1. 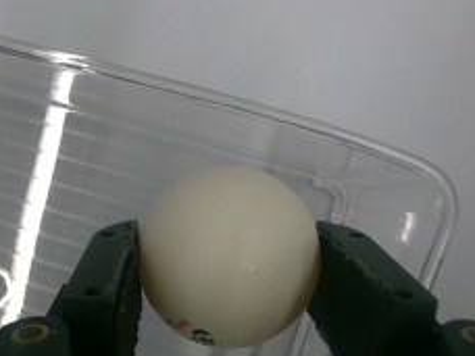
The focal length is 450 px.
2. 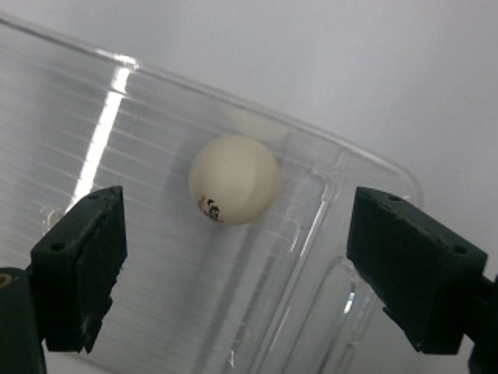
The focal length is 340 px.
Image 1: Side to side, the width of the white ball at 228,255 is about 0.034 meters.
